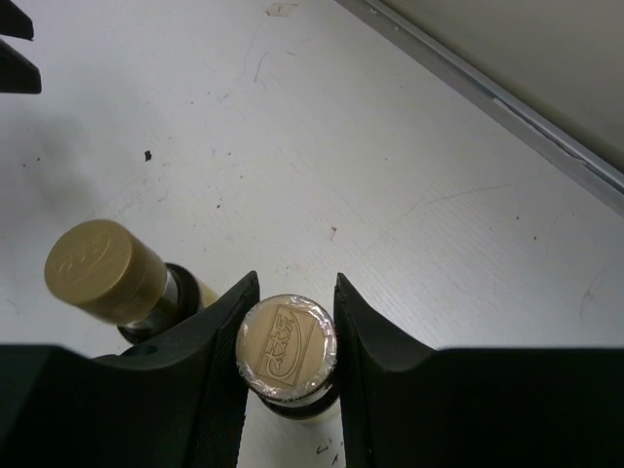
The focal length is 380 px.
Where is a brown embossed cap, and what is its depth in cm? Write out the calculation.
Location: (100, 270)
Endpoints: (86, 311), (127, 230)
Span in the image = √((127 − 86)² + (311 − 230)²) = 91 px
Actual span ≈ 2.7 cm
Distance = focal length × actual span / span in the image = 380 × 2.7 / 91 = 11.3 cm
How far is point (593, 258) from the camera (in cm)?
25.9
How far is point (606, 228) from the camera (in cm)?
26.7
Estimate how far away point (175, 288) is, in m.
0.146
